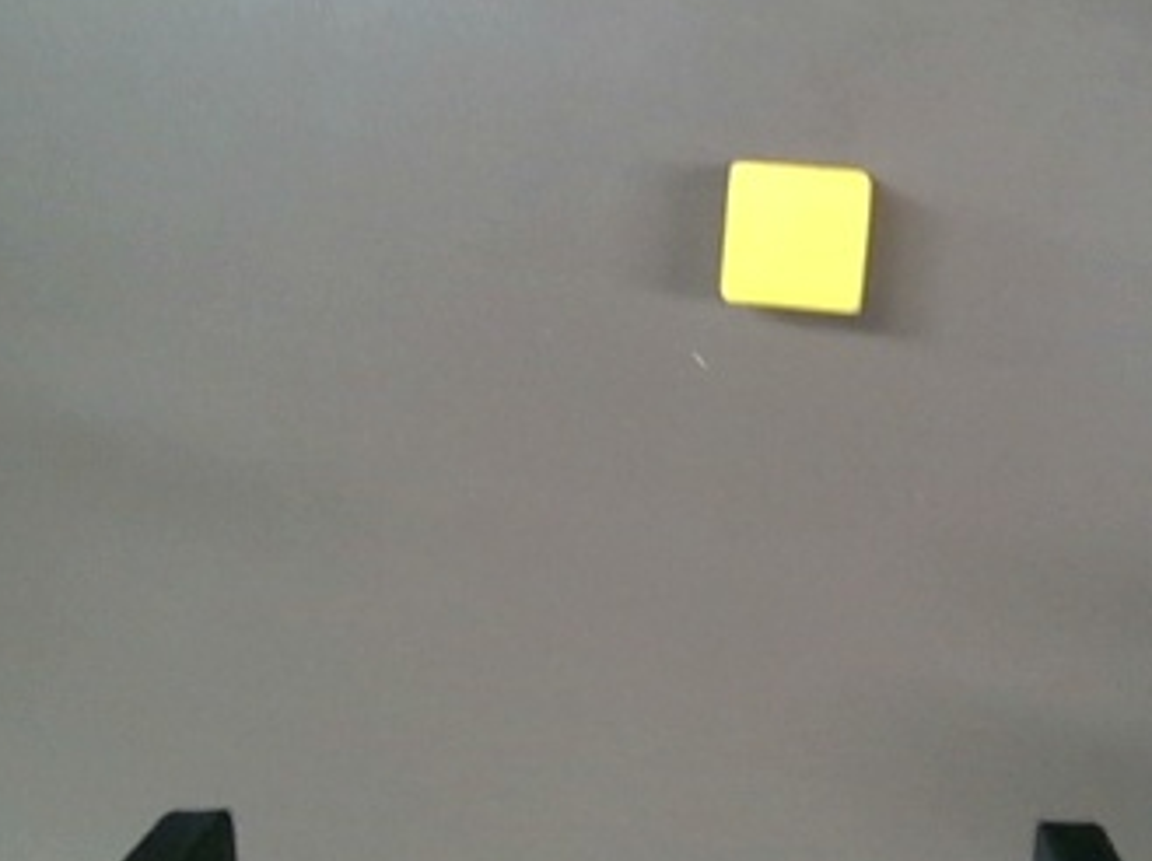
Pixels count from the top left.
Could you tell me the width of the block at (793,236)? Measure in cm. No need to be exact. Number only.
5

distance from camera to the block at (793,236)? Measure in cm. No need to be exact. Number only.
47

